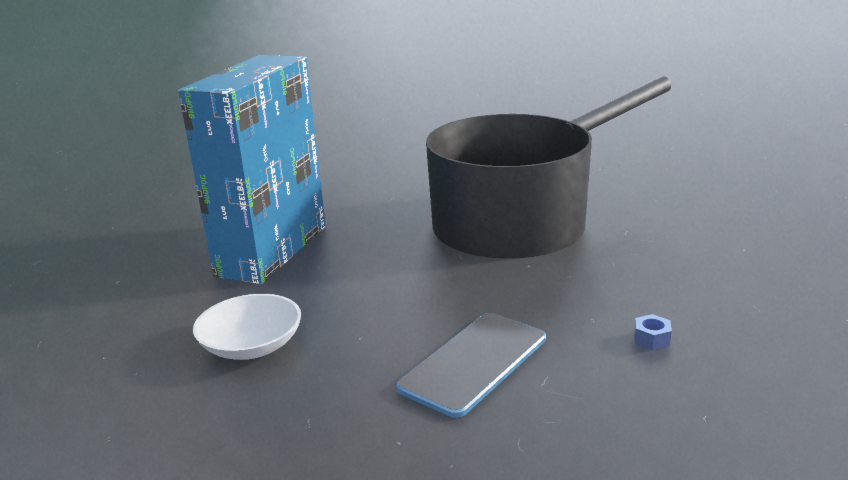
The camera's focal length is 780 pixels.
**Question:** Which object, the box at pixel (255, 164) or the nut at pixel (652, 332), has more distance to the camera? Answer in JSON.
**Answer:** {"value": "box"}

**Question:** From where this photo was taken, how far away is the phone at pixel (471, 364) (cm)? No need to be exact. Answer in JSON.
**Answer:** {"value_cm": 71}

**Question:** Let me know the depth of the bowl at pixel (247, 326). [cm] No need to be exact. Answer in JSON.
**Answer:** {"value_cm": 79}

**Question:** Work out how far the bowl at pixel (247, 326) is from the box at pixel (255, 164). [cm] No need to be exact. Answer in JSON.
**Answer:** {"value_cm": 18}

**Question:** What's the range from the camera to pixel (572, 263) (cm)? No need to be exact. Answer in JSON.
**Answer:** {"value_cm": 89}

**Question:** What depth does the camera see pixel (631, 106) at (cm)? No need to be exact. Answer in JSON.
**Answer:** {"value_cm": 102}

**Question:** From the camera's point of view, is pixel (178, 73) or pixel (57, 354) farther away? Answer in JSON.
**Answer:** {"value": "pixel (178, 73)"}

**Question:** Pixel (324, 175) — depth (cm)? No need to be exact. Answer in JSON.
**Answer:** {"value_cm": 118}

